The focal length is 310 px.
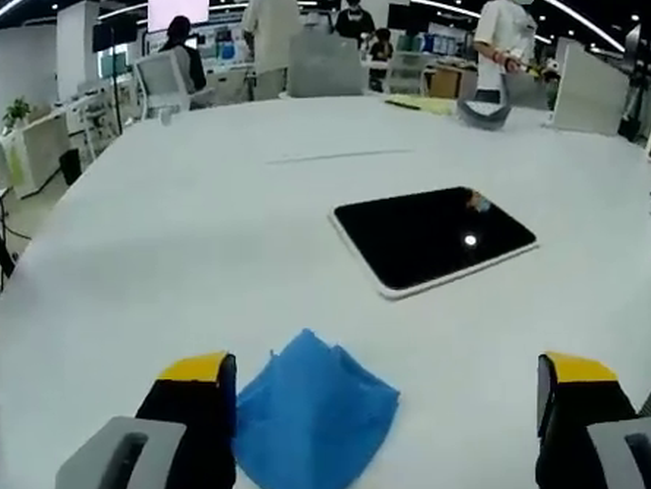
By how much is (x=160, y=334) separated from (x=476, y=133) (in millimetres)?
820

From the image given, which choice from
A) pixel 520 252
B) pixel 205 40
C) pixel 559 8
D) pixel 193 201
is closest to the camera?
pixel 520 252

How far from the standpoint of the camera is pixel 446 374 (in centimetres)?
20.5

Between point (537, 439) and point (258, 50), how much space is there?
2.434 meters

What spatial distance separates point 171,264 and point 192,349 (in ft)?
0.396

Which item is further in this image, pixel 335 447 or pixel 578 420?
pixel 335 447

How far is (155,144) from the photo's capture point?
661 mm

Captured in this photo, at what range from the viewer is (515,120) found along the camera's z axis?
36.94 inches

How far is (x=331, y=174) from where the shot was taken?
0.483 meters

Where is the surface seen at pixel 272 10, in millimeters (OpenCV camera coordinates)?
(-452, -1614, 1713)

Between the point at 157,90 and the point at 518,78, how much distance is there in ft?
7.361

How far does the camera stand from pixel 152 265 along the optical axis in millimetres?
311

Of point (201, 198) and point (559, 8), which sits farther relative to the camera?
point (559, 8)

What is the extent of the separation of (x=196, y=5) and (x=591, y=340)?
10.296 feet

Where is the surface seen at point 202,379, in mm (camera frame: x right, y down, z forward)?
(-42, 44, 90)

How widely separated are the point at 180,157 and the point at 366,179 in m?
0.389

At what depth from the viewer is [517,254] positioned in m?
0.312

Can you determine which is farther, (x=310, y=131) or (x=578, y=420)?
(x=310, y=131)

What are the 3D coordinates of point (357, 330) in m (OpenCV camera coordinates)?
(0.025, 0.070, 0.246)

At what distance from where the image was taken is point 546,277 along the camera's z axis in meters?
0.278

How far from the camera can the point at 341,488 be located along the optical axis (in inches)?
5.59

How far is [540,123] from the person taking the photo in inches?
37.77

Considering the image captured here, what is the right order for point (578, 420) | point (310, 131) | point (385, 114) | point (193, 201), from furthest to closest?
point (385, 114) > point (310, 131) > point (193, 201) > point (578, 420)
